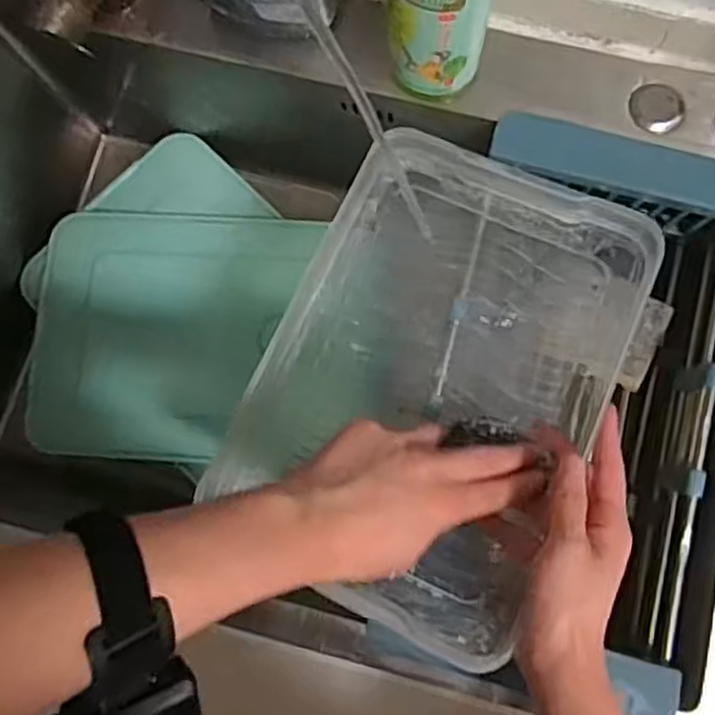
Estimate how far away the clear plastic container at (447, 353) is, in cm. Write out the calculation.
Endpoints: (517, 168), (347, 610)
True span ≈ 33.1 cm
Span in the image = √((517 - 347)² + (610 - 168)²) = 474 px
Focal length ≈ 740 px
Distance from the camera = focal length · true span / span in the image = 740 · 33.1 / 474 = 51.7 cm
